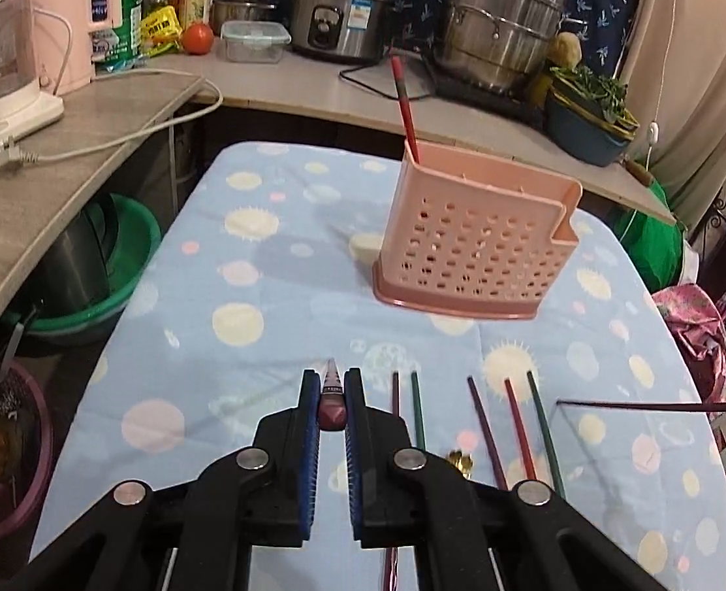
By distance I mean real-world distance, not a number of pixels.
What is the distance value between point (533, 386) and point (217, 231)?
0.36m

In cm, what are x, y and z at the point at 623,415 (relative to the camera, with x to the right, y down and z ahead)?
(27.7, 12.8, 34.6)

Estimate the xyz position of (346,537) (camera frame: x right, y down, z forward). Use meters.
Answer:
(-0.008, 0.164, 0.236)

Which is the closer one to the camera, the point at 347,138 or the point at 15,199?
the point at 15,199

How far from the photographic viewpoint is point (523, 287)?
1.253 feet

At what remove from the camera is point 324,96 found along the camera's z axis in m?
0.66

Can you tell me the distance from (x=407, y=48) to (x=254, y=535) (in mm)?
1297

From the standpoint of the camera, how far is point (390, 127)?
2.079 feet

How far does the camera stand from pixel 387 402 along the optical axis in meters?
0.32

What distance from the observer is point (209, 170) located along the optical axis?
1.645 ft

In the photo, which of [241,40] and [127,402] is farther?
[241,40]

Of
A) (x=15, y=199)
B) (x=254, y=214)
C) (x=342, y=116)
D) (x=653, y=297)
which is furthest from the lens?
(x=653, y=297)

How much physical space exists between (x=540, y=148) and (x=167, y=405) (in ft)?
2.63

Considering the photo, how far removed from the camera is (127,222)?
644mm

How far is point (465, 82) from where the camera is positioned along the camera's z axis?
0.79 metres

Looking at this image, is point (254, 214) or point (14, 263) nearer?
point (14, 263)

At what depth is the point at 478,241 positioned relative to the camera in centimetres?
34.1

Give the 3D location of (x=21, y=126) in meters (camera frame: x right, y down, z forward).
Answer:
(-0.435, -0.213, 0.340)

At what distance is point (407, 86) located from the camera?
2.639ft

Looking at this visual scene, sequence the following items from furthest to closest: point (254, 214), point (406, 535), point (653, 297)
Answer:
1. point (653, 297)
2. point (254, 214)
3. point (406, 535)

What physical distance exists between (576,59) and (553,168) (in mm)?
420

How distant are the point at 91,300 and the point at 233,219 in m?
0.32

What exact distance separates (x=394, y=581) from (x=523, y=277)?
0.29m
